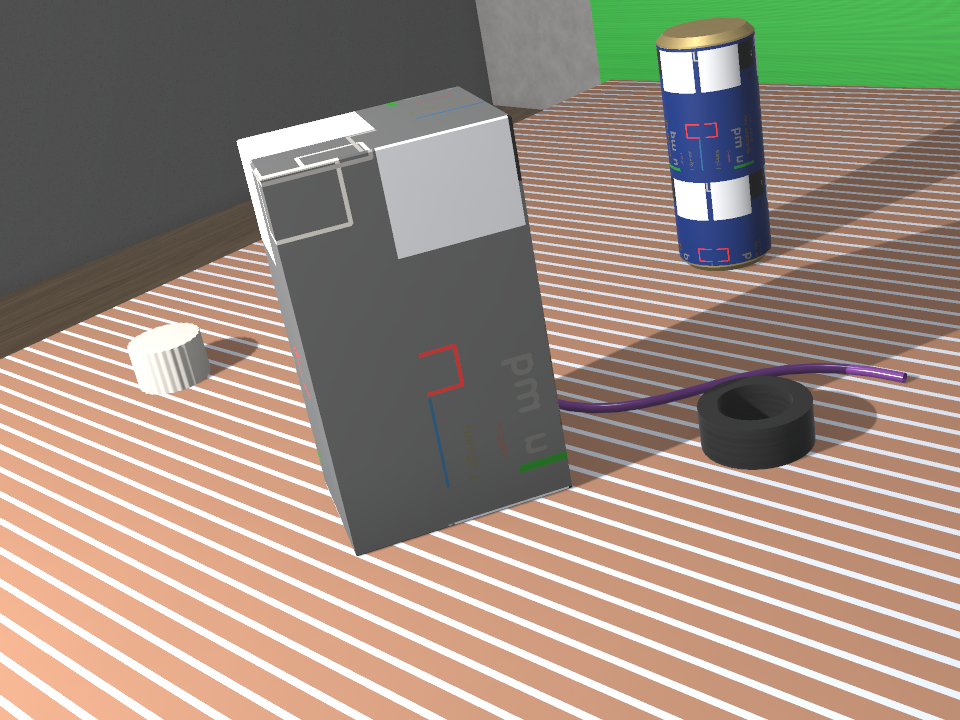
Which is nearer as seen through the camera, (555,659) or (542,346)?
(555,659)

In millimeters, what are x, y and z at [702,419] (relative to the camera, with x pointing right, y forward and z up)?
(94, 524, -25)

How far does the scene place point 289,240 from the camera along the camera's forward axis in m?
0.451

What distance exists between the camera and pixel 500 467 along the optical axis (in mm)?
512

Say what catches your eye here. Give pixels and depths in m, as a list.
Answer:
- can (715, 142): 0.676 m
- box (412, 311): 0.475 m

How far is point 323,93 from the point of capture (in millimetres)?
4145

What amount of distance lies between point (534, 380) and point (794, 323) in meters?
0.193

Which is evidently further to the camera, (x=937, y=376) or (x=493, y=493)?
(x=937, y=376)

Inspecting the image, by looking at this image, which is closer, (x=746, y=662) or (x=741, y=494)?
(x=746, y=662)

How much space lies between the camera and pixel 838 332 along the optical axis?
616 mm

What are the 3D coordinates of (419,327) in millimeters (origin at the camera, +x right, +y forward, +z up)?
(-23, 479, 13)

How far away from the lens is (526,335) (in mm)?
494

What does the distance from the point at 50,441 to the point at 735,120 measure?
1.329ft

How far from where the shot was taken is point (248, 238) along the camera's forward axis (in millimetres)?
3668

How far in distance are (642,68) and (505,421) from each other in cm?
72.5

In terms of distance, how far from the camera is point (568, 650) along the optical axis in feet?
1.412

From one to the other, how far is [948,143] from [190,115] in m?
3.291

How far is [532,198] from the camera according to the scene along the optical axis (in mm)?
894
